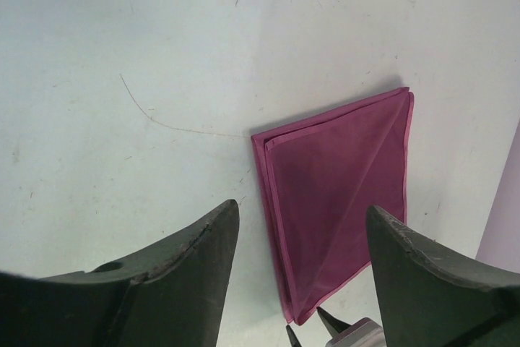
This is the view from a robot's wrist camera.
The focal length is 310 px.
[INFO] lateral correction for the fabric at (331, 160): Right
